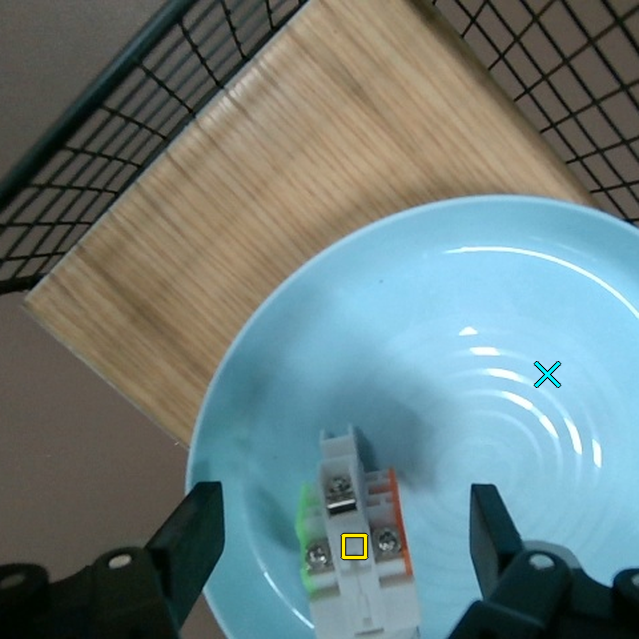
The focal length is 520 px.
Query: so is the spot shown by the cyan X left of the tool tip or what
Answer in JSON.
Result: {"result": false}
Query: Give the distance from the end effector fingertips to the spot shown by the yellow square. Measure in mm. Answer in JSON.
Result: {"result_mm": 26}
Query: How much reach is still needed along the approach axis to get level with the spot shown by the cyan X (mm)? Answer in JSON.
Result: {"result_mm": 11}
